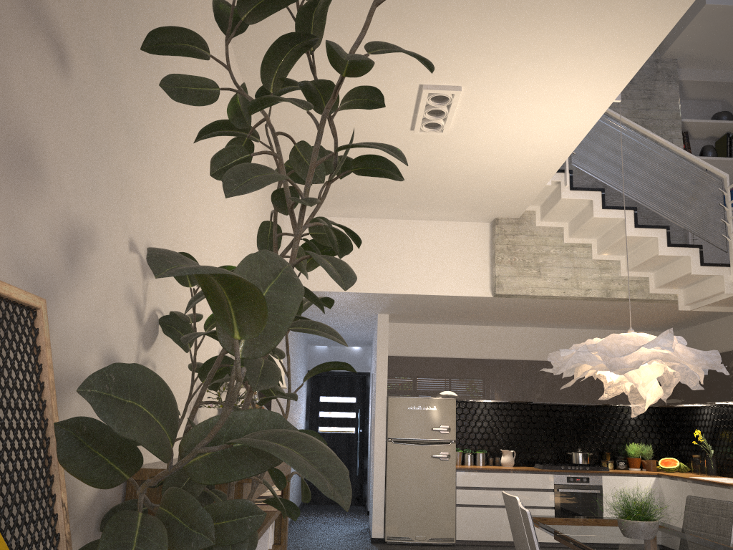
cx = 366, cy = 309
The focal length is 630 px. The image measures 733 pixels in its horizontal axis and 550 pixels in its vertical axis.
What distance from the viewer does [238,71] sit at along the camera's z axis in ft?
13.2

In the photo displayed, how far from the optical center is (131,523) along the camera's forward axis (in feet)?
3.48

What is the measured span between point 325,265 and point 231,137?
2879 millimetres

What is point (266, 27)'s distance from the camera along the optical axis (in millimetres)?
3602

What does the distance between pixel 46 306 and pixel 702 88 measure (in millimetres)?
7908

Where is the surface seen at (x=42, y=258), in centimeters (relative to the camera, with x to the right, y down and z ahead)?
(-81, -13, 159)

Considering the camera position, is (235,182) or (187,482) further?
(187,482)

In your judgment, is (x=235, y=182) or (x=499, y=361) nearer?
(x=235, y=182)

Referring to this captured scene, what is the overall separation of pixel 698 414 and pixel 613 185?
371 centimetres

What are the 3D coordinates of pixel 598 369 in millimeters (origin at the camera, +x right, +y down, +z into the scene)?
(1407, 364, 3852)

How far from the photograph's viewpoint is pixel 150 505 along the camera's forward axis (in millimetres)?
1254

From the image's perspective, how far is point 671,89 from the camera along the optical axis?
23.0 feet

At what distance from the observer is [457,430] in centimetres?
830

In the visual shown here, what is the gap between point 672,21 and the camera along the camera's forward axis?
3448mm

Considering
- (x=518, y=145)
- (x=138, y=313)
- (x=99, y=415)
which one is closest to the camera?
(x=99, y=415)

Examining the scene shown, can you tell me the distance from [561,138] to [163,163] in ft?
11.0

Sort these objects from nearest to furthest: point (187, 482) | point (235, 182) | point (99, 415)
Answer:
point (99, 415)
point (235, 182)
point (187, 482)

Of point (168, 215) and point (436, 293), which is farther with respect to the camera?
point (436, 293)

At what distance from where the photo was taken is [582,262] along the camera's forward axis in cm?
662

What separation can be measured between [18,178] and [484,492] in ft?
22.9

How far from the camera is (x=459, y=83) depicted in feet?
13.5

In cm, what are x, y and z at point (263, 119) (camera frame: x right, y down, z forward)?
(-26, -48, 160)

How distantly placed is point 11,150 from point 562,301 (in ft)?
20.2
